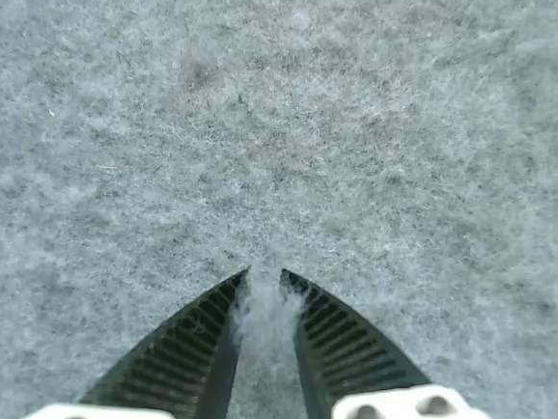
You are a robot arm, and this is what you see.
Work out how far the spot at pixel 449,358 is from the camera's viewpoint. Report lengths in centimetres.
Approximately 13.5 centimetres.

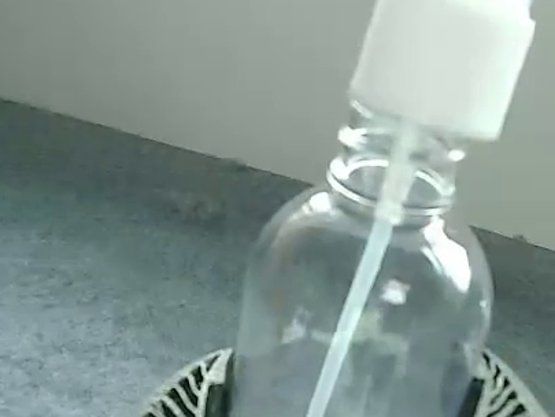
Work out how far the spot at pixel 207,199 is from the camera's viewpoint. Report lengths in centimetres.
Approximately 48.7 centimetres.

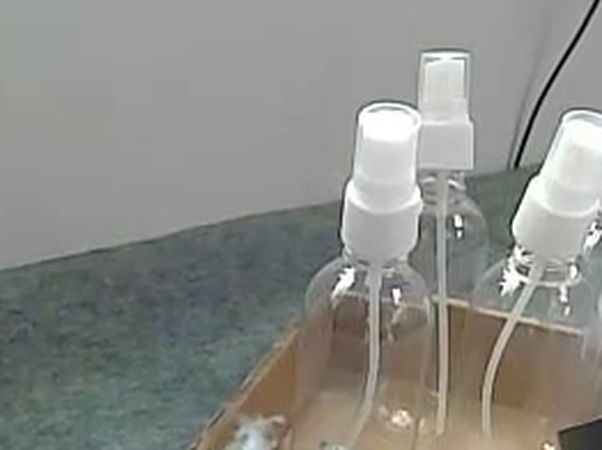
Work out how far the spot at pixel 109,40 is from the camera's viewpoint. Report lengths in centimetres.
Approximately 55.5 centimetres.

